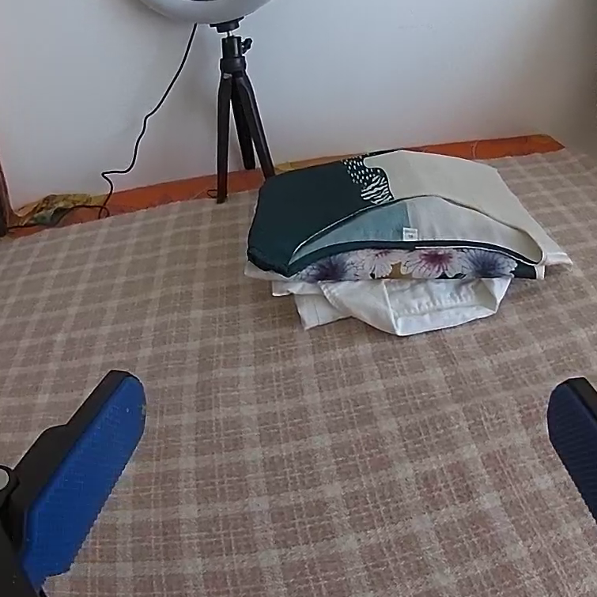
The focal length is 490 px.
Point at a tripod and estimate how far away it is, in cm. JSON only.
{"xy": [236, 99], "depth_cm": 57.3}
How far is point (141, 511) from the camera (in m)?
0.268
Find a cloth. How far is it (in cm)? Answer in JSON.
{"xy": [390, 199], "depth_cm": 46.9}
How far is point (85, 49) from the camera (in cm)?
54.1
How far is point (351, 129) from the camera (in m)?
0.698
